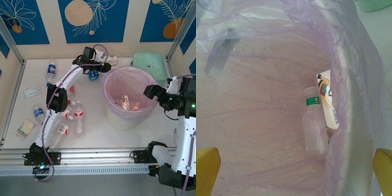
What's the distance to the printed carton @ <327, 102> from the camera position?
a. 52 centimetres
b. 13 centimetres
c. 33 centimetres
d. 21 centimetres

c. 33 centimetres

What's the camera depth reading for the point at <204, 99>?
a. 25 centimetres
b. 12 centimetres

a. 25 centimetres

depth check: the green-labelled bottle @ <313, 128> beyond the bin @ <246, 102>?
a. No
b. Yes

b. Yes

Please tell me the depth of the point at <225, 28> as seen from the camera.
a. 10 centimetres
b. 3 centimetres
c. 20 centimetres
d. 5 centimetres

c. 20 centimetres

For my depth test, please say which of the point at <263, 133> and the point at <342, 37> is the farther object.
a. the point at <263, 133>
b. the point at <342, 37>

a. the point at <263, 133>

